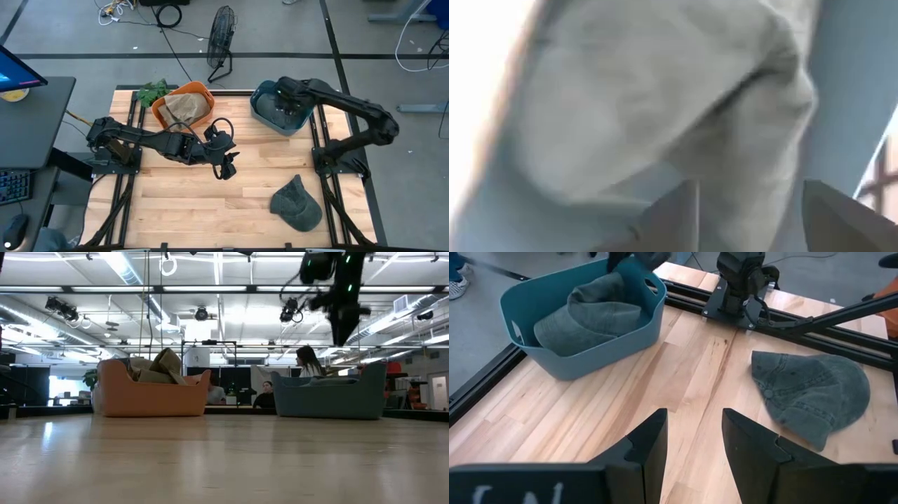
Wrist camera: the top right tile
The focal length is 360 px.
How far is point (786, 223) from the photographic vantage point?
21.1cm

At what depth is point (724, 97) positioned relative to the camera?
181mm

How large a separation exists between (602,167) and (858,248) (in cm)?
12.6

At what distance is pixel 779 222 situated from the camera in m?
0.207

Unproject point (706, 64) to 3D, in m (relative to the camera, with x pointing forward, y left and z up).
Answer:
(0.168, -0.016, 0.029)

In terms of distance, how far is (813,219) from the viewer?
91mm

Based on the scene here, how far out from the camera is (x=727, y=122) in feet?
0.622

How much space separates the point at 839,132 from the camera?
20.9 cm

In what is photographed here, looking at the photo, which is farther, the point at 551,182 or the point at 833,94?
the point at 833,94

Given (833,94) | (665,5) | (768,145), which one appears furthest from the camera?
(833,94)

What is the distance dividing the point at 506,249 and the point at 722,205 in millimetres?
109

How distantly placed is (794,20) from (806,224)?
11.9 cm

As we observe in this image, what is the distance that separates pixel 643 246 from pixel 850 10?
0.707 ft

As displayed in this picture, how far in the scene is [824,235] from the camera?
8.6 centimetres

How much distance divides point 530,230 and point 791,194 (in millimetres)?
140

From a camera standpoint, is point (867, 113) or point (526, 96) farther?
point (867, 113)

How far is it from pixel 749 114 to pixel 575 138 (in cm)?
8.5

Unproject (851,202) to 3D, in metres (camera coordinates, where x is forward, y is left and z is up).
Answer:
(0.082, -0.043, -0.019)

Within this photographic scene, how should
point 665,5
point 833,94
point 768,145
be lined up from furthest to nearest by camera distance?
point 833,94 → point 768,145 → point 665,5

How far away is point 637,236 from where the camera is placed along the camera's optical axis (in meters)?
0.069

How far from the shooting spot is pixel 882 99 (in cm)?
19.3

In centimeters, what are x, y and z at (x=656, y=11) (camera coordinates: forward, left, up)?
(16.4, 0.7, 5.1)

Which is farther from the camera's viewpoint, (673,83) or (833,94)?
(833,94)
